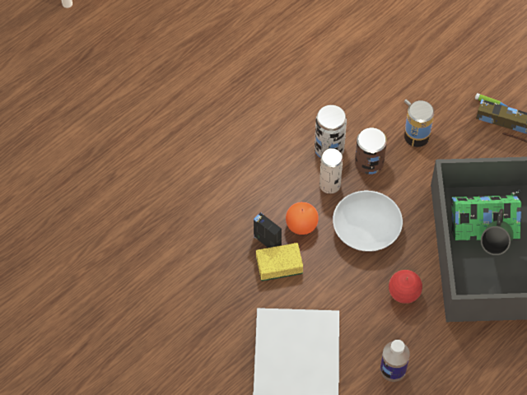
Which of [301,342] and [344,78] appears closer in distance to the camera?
[301,342]

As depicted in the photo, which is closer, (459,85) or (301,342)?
(301,342)

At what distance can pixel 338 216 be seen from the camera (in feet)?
10.573

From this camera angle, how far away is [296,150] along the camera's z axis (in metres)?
3.355

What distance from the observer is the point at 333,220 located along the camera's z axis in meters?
3.197

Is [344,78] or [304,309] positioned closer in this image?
[304,309]

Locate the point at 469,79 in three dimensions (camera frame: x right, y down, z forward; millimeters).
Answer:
(545, -312, 3465)

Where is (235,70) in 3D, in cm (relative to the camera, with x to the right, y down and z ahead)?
(-7.5, -33.8, 348.5)

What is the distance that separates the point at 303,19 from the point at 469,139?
576 millimetres

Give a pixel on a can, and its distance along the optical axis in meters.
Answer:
(370,151), 3.223 meters

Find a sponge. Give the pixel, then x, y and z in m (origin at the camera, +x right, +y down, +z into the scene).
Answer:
[279,262], at (0.039, 0.155, 3.145)

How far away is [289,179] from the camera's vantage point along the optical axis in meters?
3.309

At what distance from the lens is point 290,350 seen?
3.045m

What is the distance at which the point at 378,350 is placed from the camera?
3069 millimetres

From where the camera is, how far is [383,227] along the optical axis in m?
3.232

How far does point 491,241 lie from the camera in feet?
10.356

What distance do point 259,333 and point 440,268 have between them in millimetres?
473

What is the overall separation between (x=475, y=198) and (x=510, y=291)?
0.239 m

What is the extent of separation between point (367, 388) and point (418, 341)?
0.170 meters
